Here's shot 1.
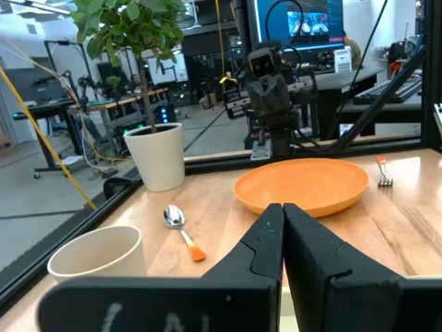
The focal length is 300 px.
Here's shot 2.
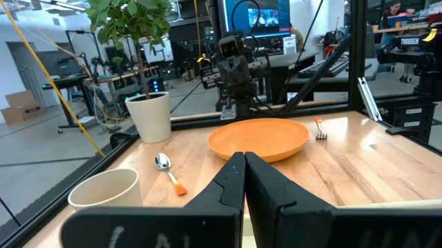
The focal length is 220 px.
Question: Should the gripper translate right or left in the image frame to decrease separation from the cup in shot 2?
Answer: Left

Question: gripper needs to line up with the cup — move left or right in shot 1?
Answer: Left

